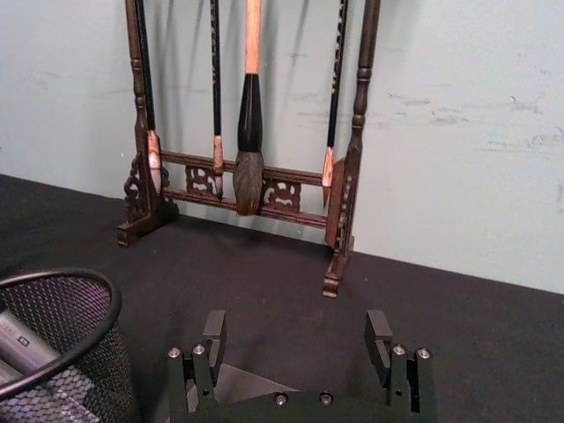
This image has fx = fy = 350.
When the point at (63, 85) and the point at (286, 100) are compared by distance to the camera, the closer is the point at (286, 100).
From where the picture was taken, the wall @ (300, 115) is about 0.390 m away.
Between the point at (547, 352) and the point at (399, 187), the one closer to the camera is the point at (547, 352).
